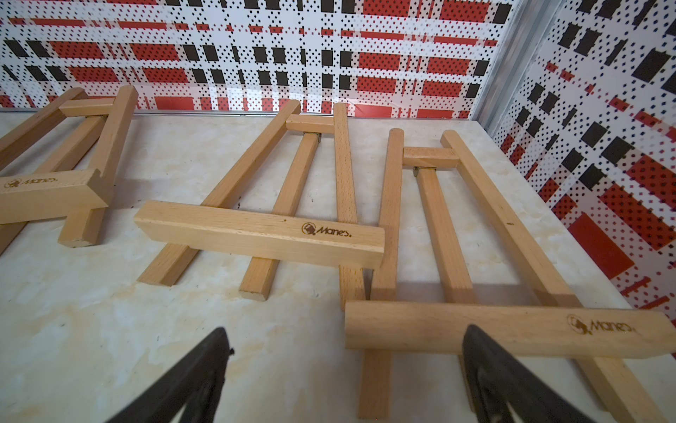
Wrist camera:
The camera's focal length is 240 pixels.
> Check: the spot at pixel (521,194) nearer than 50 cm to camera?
Yes.
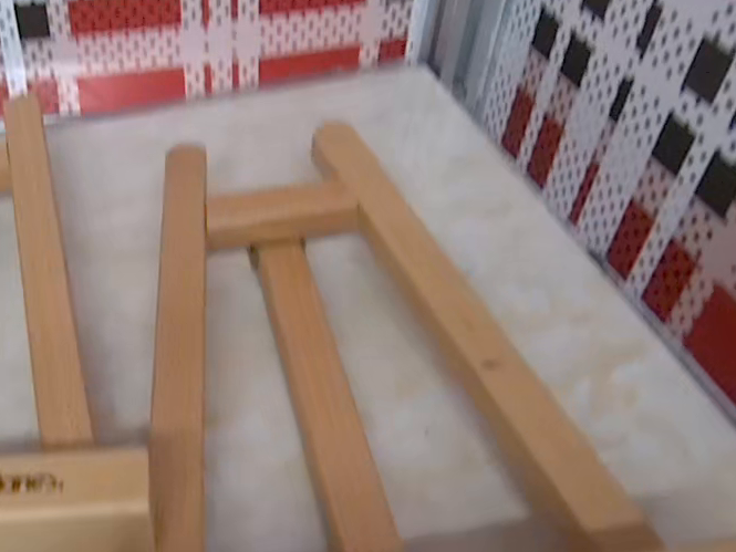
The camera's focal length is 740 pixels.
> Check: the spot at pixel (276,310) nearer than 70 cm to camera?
Yes.
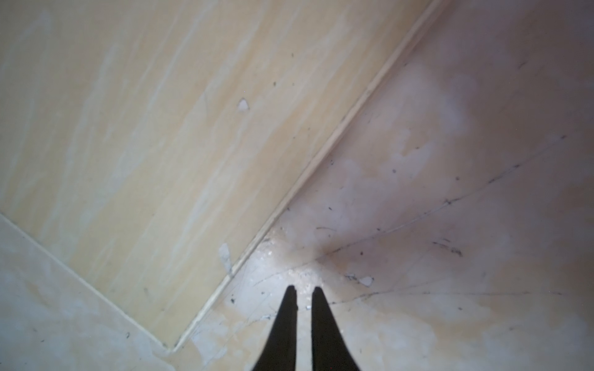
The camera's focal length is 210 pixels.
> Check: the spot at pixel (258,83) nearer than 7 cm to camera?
No.
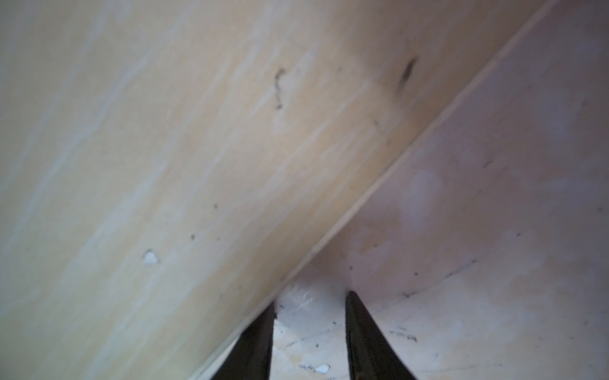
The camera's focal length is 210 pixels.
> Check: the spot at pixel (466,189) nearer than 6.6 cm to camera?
No.
